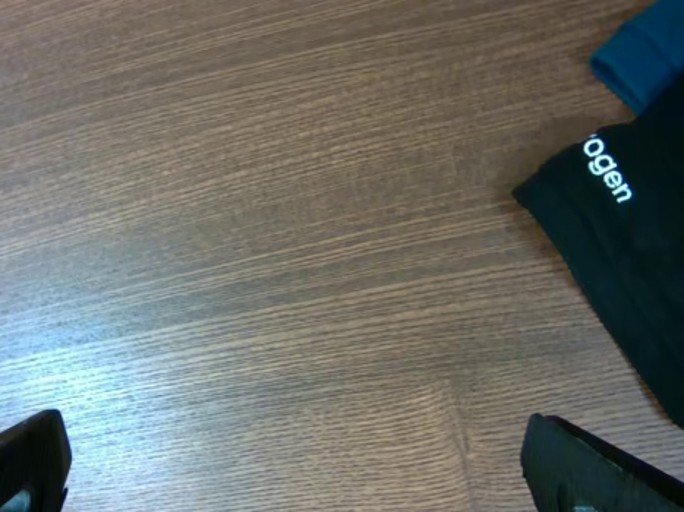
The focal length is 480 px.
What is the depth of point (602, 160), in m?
0.185
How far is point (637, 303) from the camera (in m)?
0.183
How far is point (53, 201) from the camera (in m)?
0.253
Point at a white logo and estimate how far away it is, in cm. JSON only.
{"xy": [601, 166], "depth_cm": 18.5}
